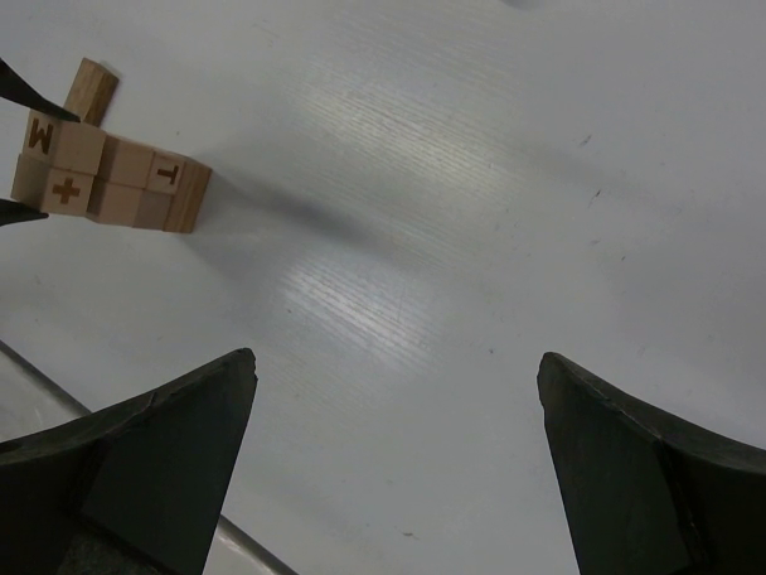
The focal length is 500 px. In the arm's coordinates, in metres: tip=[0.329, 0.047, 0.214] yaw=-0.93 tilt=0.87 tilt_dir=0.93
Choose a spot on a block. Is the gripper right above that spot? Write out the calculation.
Block: at (68, 145)
Where the gripper would land: (504, 313)
Offset right in the image ≈ -0.245 m
Offset up in the image ≈ 0.105 m
Image right, in the arm's axes = (cos(yaw), sin(yaw)) = (cos(-0.93), sin(-0.93)) = (0.598, -0.802)
Image up, in the arm's axes = (-sin(yaw), cos(yaw)) = (0.802, 0.598)
Move = offset right × image right + offset up × image up = -0.245 × (0.598, -0.802) + 0.105 × (0.802, 0.598) = (-0.062, 0.259) m
Target = tip + move = (0.329, 0.047) + (-0.062, 0.259) = (0.267, 0.306) m
Distance to move = √((-0.062)² + 0.259²) = 0.266 m
Lined up (within 0.02 m)? 0.266 ≥ 0.02, so no
